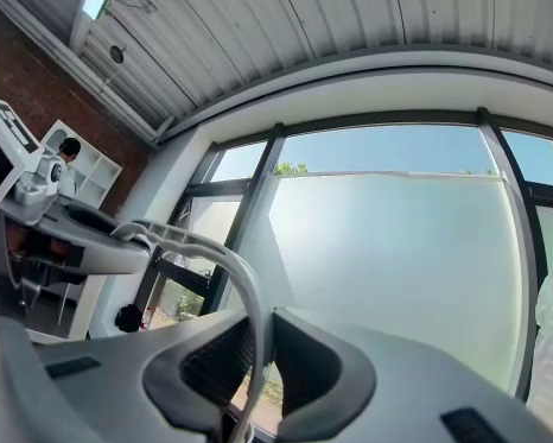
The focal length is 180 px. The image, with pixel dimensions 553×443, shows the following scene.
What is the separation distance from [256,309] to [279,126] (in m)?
1.711

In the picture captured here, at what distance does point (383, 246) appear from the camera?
81.1cm

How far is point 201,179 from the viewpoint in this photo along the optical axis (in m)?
1.853

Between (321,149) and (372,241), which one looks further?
(321,149)

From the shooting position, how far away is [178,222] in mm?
1632

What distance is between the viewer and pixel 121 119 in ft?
5.616

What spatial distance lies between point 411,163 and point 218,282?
1383 millimetres

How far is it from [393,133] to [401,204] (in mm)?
613

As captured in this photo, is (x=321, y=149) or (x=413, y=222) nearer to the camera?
(x=413, y=222)

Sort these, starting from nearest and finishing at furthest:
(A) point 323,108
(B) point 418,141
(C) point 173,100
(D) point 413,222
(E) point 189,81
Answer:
(D) point 413,222 < (B) point 418,141 < (A) point 323,108 < (E) point 189,81 < (C) point 173,100

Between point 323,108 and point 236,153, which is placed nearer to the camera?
point 323,108

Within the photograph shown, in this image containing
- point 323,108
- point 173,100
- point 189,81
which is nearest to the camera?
point 323,108

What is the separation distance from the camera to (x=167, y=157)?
1.848m

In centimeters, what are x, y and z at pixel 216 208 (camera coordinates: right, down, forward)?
(-56.1, -12.4, 161.6)

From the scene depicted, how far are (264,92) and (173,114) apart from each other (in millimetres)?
1519

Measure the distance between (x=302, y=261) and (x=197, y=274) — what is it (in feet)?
2.359

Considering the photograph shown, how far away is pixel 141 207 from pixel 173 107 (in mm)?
1435

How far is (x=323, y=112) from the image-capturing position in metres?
1.323

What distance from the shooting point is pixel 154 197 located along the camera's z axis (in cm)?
145.7

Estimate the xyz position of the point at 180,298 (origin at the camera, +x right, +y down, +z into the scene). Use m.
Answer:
(-0.760, 0.619, 1.251)

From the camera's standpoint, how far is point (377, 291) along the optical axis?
0.733 meters

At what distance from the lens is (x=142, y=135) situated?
6.624ft

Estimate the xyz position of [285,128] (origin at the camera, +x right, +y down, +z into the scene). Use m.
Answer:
(0.088, -0.865, 1.563)
